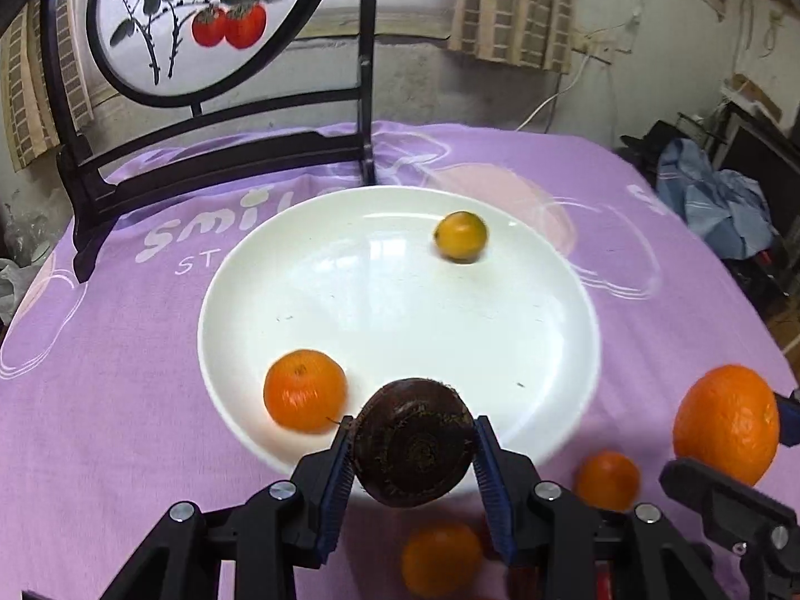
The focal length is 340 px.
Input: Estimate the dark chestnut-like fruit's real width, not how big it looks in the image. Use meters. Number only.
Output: 0.040
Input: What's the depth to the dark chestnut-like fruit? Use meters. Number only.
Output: 0.098
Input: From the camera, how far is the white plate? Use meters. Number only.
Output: 0.216
